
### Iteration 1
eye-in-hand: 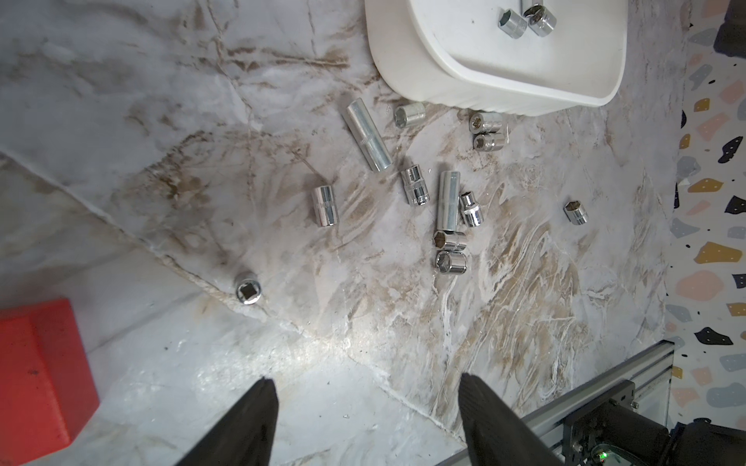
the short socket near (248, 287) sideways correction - 6.8 cm to the left

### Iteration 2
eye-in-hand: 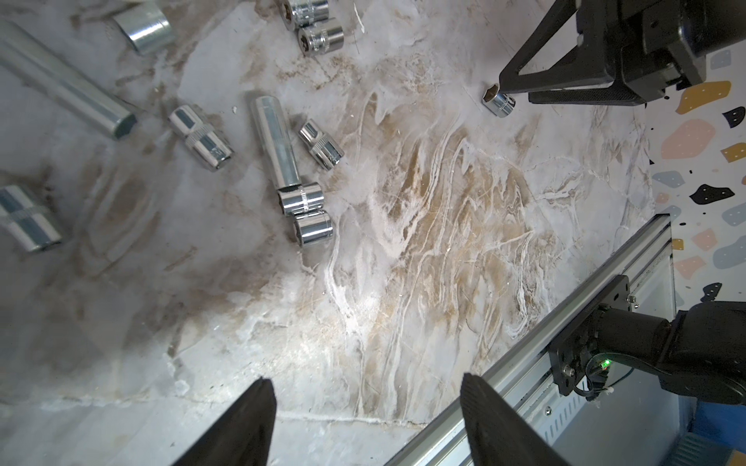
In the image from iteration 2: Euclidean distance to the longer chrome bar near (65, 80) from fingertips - 17.1 cm
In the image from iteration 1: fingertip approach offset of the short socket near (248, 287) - 5.9 cm
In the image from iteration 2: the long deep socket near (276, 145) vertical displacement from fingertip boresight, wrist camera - 6.7 cm up
